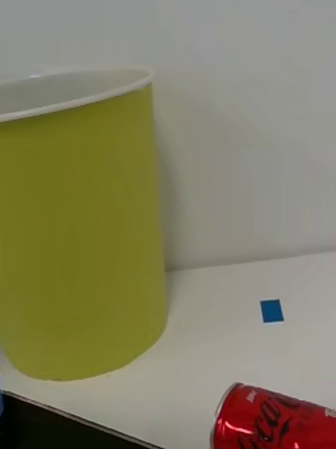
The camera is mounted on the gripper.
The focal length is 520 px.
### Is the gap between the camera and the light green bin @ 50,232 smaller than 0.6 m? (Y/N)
Y

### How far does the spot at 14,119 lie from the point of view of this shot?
32.7 cm

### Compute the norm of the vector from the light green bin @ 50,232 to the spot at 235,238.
25.5 cm

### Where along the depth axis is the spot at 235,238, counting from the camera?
57.6 cm

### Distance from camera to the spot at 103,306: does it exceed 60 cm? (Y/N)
N

